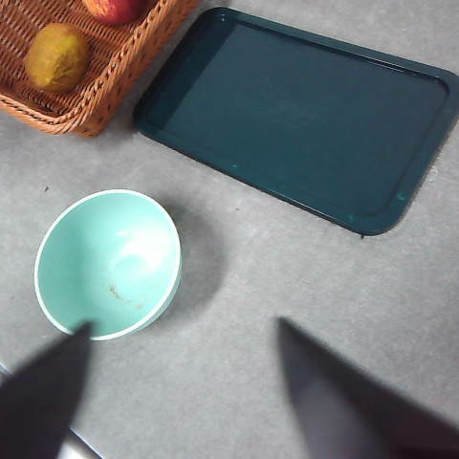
Prompt: Please estimate how far the bowl located at x=106, y=272 lies from the dark tray located at x=332, y=124. Reply in plain English.
Response: The real-world distance between the bowl located at x=106, y=272 and the dark tray located at x=332, y=124 is approximately 23.9cm.

Prompt: How far off is the dark tray located at x=332, y=124 from whoever took this picture? Reply in plain English.
Response: The dark tray located at x=332, y=124 is at a depth of 37.9cm.

Prompt: What would a ruler say the dark tray located at x=332, y=124 is, lengthwise? Reply in plain English.
Response: Taking its longest dimension, the dark tray located at x=332, y=124 measures about 26.7cm.

